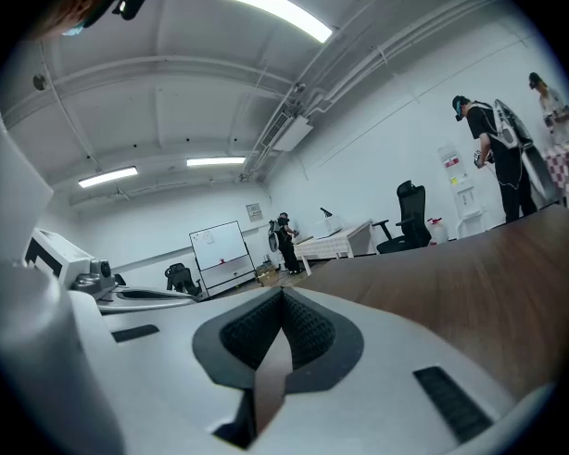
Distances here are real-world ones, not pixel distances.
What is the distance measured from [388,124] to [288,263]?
3329 millimetres

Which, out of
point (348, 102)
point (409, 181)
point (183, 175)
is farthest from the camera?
point (183, 175)

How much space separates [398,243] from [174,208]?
183.14 inches

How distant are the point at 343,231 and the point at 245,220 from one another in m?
2.91

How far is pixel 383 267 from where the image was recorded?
518 millimetres

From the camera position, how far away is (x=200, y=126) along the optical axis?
6.837 feet

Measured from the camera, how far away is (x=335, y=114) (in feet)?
7.09

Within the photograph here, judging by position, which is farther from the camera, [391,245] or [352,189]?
[352,189]

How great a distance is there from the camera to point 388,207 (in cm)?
194.9

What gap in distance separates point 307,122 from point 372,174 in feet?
5.01

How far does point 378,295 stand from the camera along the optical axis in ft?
1.22

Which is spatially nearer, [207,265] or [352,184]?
[352,184]

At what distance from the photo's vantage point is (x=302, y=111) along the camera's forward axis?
2.07 meters

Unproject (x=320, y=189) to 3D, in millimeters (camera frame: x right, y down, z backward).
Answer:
(790, -837, -2973)

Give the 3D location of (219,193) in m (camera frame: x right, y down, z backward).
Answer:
(-1.929, -1.001, -3.836)

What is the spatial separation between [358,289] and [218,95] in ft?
9.81

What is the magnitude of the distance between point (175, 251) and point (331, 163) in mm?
4162

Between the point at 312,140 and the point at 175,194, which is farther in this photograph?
the point at 175,194

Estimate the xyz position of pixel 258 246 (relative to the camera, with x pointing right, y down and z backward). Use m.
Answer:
(-0.798, 0.591, -4.176)

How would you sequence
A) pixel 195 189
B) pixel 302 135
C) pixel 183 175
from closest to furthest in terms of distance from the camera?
pixel 302 135
pixel 183 175
pixel 195 189

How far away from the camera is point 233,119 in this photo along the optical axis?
2256mm

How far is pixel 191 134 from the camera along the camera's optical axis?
2162 mm

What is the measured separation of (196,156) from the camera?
2.52m
